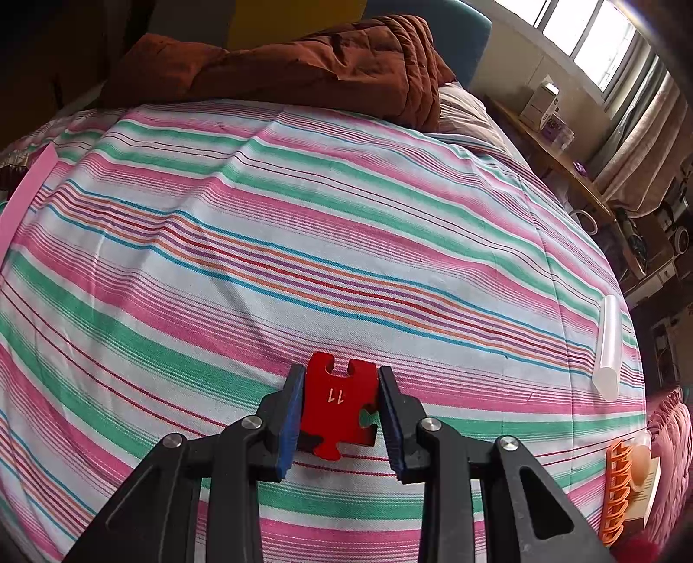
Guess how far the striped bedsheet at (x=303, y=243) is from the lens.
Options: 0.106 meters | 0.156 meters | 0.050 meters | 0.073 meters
0.156 meters
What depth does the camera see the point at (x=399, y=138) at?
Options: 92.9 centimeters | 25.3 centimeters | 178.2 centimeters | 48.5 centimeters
25.3 centimeters
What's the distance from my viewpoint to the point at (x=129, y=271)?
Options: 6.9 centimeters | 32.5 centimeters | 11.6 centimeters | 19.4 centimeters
11.6 centimeters
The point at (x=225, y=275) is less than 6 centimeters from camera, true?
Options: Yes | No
No
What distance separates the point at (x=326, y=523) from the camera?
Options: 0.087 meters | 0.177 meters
0.087 meters
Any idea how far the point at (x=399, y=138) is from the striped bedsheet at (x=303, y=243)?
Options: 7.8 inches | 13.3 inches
7.8 inches
